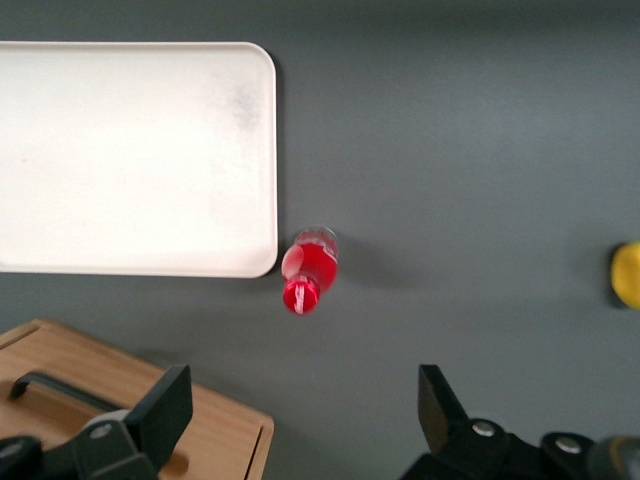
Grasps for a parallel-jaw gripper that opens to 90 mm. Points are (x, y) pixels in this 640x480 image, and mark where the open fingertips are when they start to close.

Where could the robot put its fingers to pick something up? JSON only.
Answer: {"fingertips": [[275, 269], [335, 283]]}

